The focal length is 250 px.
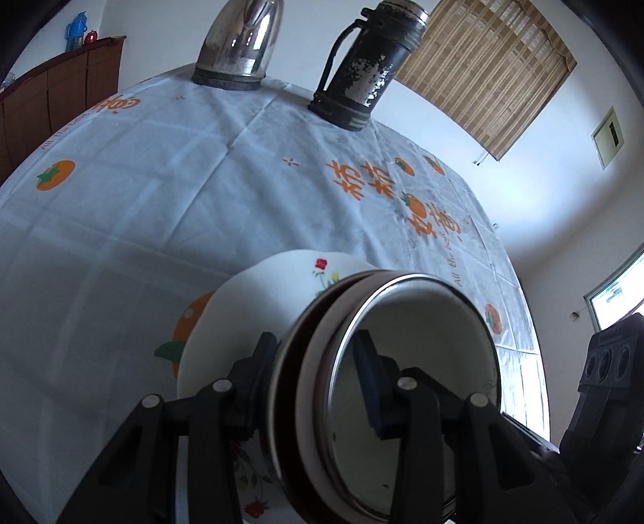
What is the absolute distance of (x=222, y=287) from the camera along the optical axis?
0.116 m

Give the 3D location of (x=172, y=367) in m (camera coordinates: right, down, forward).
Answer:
(-0.085, 0.055, 0.123)

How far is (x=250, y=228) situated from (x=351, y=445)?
7.01 inches

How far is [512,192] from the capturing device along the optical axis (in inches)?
67.03

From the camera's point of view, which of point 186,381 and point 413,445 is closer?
point 413,445

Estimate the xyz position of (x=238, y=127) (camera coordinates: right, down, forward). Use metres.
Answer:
(-0.106, -0.207, 0.287)

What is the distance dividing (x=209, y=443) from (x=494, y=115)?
225.6cm

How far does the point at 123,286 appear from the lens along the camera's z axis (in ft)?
0.430

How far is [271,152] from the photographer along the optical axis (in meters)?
0.278

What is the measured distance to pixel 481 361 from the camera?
112mm

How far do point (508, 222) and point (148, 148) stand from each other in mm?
2904

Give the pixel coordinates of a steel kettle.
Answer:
[238, 44]

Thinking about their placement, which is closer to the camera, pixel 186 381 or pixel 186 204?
pixel 186 381

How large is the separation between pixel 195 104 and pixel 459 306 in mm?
429

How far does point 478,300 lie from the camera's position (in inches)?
12.14

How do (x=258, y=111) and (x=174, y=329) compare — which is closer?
(x=174, y=329)

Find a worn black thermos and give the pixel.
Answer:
(362, 65)

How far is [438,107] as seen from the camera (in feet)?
4.361

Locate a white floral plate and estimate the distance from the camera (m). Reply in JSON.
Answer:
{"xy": [258, 319], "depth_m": 0.124}

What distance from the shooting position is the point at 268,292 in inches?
5.25
